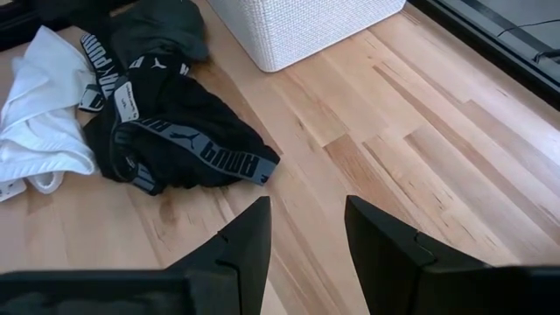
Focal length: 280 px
### In the wrist camera image, what side-to-side and up-down translation aligns the tool tip with the dark grey garment at [160, 26]?
7.5 inches to the left / 3.6 inches up

### How far forward along the approach axis does the dark grey garment at [160, 26] sit relative to the gripper's fingertips?
13.9 inches

### In the photo, does the white printed label at [125, 101] appear to the left of the hand?
Yes

### Approach-axis distance from fingertips to the white printed label at [125, 101], please.
10.2 inches

